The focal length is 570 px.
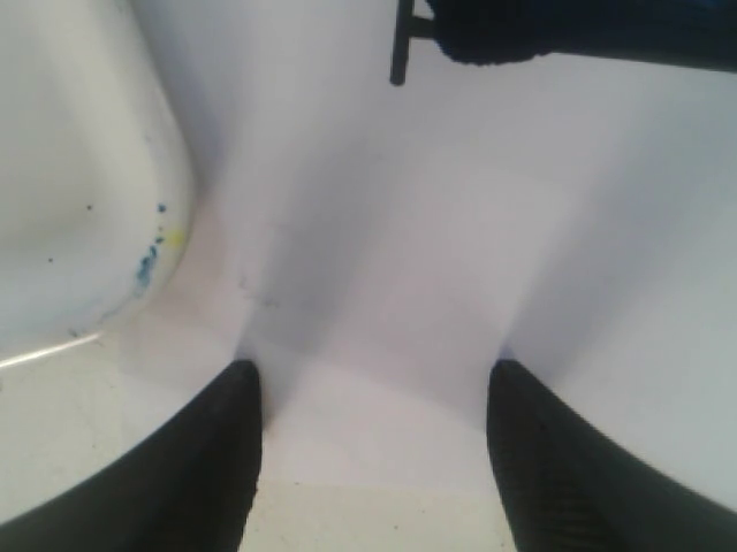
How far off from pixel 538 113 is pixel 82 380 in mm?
110

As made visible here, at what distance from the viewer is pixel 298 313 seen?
0.12 m

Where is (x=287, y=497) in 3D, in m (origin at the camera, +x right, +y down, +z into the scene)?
(-0.018, 0.057, 0.132)

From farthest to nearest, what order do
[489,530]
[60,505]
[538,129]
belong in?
[489,530], [538,129], [60,505]

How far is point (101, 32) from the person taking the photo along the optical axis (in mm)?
95

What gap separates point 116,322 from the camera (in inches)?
4.21

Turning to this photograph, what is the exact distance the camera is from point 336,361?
0.399 feet

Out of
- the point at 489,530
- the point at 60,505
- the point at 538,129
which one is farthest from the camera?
the point at 489,530

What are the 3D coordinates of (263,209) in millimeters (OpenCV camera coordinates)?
(-20, -8, 112)

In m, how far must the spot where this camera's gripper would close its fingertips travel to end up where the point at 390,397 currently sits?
0.006

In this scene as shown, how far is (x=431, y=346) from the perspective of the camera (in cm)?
12.0

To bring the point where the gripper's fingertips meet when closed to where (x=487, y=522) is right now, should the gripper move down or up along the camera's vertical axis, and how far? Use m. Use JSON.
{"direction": "down", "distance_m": 0.031}

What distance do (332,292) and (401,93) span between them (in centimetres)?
4.2

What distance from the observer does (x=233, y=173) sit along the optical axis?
110 millimetres

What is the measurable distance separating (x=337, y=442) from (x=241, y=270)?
0.147ft

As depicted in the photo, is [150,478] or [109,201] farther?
[109,201]

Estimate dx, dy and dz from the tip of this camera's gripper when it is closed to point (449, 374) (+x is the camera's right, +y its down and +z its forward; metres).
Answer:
(0.016, -0.005, 0.002)

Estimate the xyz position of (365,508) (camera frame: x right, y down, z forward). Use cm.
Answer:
(0.0, 6.0, 13.3)

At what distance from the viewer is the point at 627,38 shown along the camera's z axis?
0.10 metres

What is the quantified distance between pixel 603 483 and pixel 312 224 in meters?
0.07

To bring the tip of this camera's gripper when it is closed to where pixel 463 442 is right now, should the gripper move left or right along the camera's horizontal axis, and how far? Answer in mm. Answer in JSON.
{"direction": "right", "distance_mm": 20}

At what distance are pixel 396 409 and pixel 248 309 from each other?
3.9cm

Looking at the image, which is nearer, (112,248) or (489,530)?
(112,248)

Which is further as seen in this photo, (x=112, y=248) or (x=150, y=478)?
(x=112, y=248)

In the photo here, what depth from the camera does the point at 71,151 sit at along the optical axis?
10.7 cm

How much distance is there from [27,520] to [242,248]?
6.0 cm

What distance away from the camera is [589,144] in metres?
0.11
